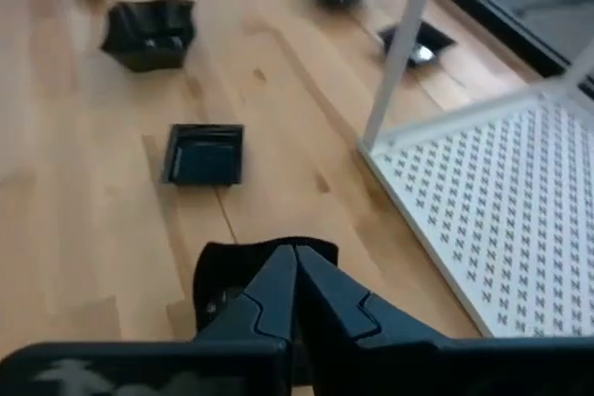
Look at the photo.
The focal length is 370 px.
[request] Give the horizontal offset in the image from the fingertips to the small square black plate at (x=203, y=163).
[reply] Probably 6.2 cm to the left.
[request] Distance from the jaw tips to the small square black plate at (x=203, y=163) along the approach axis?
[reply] 19.3 cm forward.
